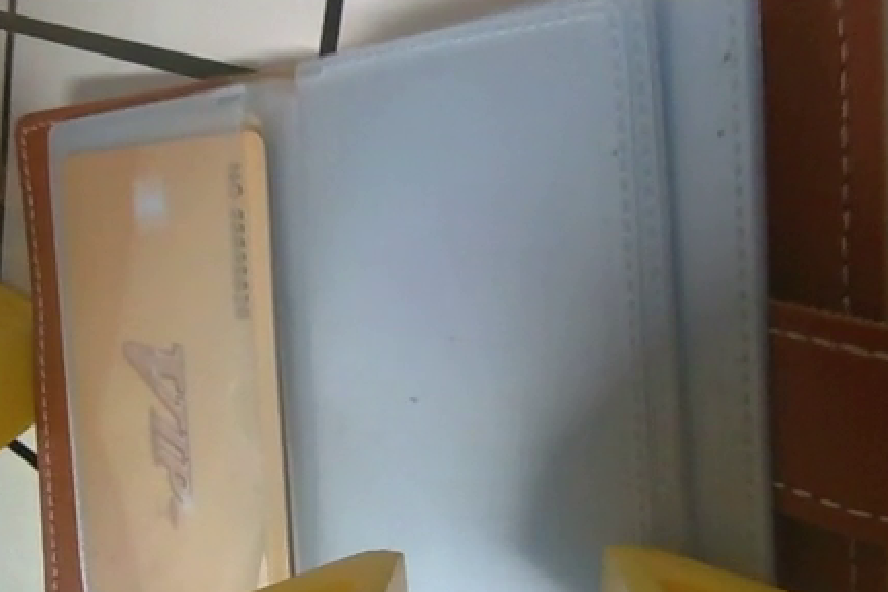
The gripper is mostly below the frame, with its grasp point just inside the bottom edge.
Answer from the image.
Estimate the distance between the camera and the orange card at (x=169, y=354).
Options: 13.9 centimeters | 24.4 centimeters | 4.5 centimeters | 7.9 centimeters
13.9 centimeters
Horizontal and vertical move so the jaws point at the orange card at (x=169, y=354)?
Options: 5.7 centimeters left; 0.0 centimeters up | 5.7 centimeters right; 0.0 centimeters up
5.7 centimeters left; 0.0 centimeters up
